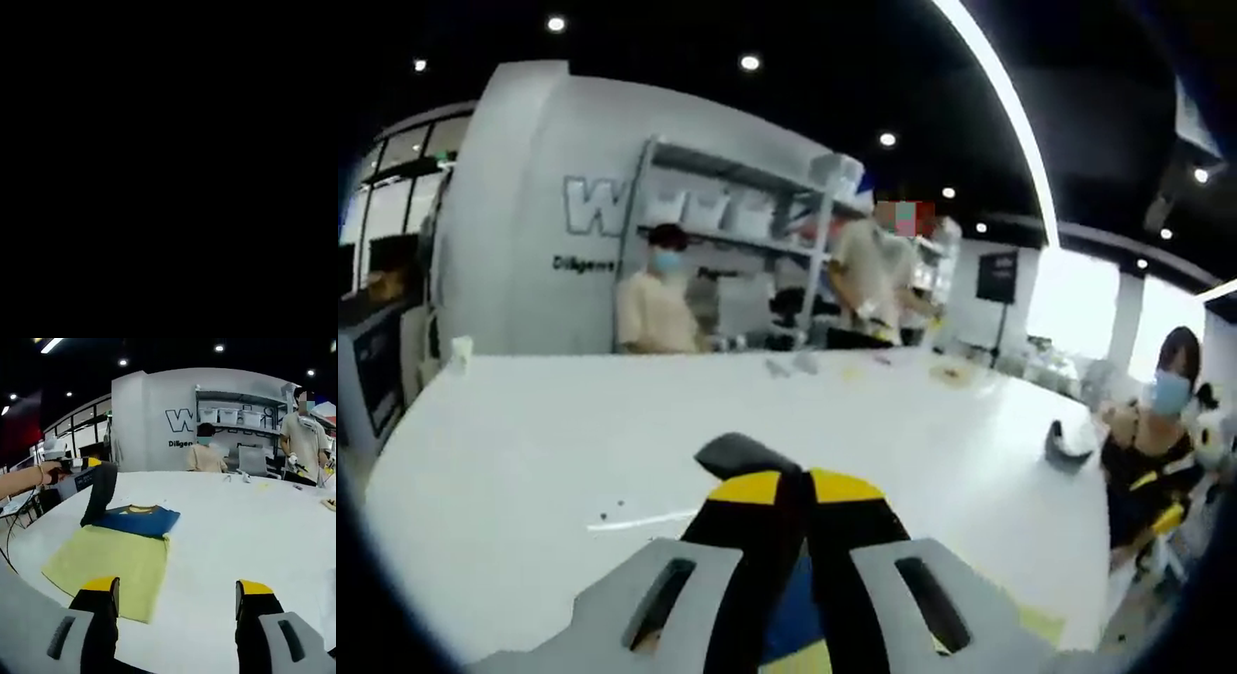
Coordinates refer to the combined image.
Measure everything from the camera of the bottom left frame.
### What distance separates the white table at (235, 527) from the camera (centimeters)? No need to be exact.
about 45 cm

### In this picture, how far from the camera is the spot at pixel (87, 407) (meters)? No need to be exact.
about 3.11 m

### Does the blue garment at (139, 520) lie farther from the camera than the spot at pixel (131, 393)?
no

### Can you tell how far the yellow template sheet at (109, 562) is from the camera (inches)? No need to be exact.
about 14 in

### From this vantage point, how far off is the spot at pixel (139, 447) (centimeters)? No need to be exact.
about 266 cm

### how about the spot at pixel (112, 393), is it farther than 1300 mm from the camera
yes

